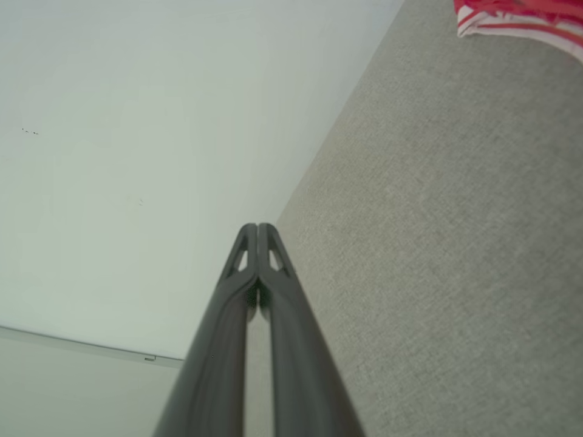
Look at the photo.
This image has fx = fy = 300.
<question>What's the distance to the spot at pixel [372, 21] from the camera position? A rough figure will do.</question>
<answer>522 mm</answer>
<question>Of the spot at pixel [285, 310] and the spot at pixel [438, 311], is the latter farther from the camera? Answer yes or no.</question>
<answer>yes</answer>
<question>Determine whether the spot at pixel [537, 46] is positioned farther from the camera than the spot at pixel [513, 351]. Answer yes or no.</question>
<answer>yes</answer>
